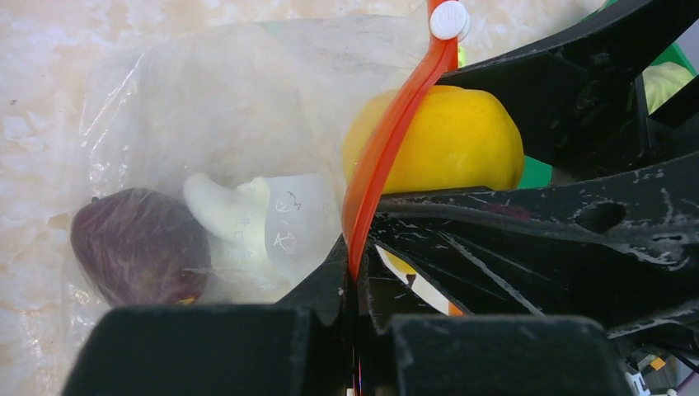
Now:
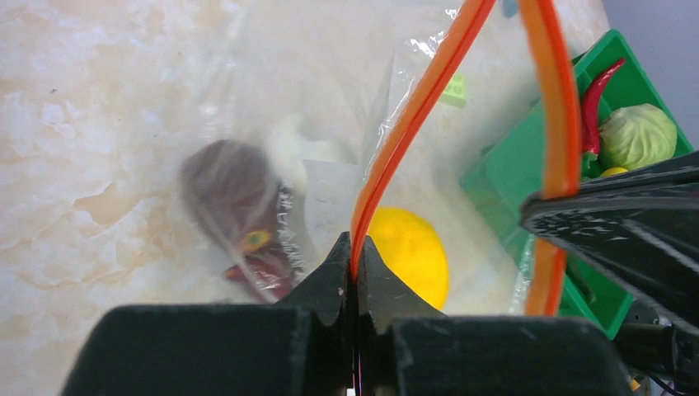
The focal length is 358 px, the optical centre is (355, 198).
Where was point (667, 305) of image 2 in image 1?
moved
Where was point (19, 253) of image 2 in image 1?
out of view
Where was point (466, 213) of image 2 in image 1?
hidden
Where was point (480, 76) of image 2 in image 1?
[481, 46]
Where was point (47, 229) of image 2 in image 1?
[22, 252]
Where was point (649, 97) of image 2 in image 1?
[672, 54]
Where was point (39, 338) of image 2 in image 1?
[24, 366]
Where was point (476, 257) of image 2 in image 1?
hidden
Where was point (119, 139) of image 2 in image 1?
[91, 148]
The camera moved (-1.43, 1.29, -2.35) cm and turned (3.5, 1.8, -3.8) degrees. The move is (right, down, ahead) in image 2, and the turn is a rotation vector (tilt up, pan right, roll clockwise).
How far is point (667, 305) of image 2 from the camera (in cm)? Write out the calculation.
In image 1: it moved, so can't triangulate
Depth by eye ≈ 14.0 cm
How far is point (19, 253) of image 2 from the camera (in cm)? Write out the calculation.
In image 1: out of view, so can't triangulate
Depth by eye ≈ 24.4 cm
